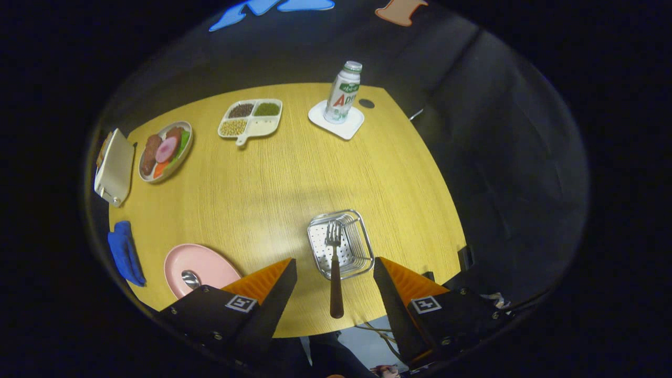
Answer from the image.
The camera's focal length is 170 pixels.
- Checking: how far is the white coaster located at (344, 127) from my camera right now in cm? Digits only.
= 43.8
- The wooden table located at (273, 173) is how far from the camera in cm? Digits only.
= 35.0
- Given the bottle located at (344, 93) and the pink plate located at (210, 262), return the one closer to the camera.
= pink plate
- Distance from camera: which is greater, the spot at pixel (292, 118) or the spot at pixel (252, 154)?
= spot at pixel (292, 118)
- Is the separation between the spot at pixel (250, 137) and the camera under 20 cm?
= no
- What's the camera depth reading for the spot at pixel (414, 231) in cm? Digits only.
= 37.4
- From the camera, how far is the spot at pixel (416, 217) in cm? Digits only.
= 39.0
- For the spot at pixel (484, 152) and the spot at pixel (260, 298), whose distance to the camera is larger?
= spot at pixel (484, 152)
